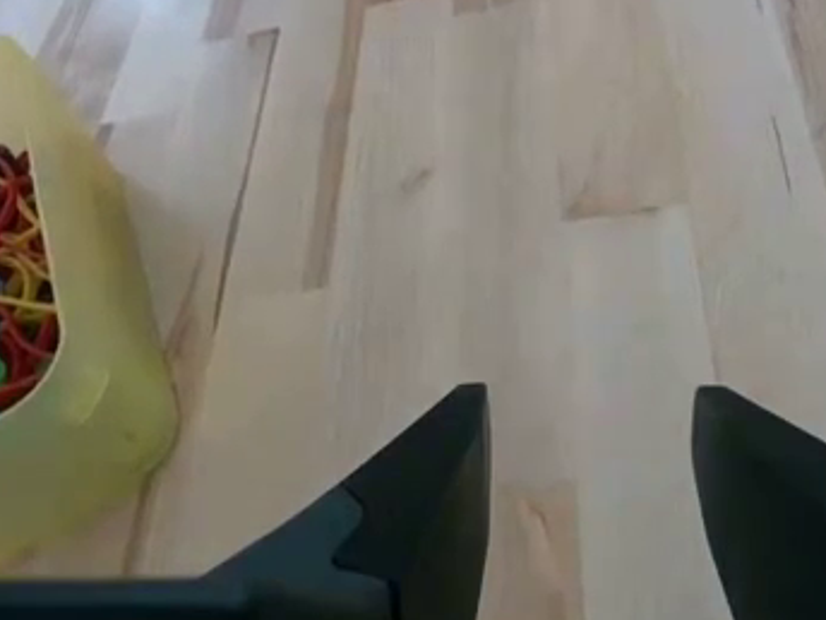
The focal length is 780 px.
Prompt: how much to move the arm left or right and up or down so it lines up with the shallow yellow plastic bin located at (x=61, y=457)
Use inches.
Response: 5.7 inches left, 2.7 inches down

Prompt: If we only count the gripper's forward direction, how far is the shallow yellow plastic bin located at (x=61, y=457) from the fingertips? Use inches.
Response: about 3.8 inches

